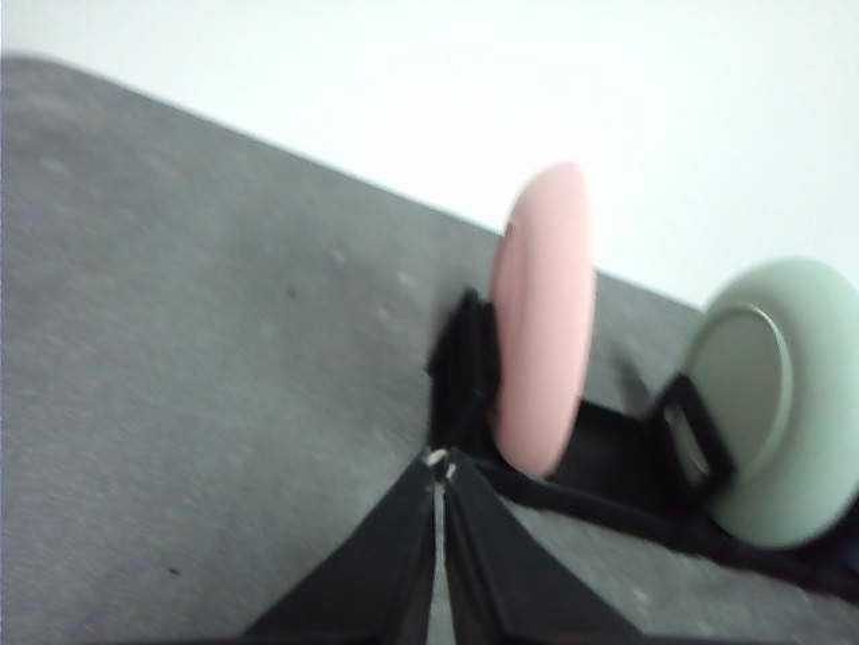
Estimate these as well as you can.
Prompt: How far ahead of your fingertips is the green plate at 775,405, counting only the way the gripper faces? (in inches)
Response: 8.7 in

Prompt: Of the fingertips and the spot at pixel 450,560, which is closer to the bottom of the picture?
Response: the spot at pixel 450,560

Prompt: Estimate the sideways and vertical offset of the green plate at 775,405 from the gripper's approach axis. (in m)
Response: right: 0.199 m and down: 0.103 m

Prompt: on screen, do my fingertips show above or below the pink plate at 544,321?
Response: below

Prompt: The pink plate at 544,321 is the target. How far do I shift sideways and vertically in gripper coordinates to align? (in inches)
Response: right: 2.1 in and down: 1.6 in

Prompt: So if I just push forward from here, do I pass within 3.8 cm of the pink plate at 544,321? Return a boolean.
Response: false

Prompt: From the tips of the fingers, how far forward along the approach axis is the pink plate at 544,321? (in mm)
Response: 195 mm

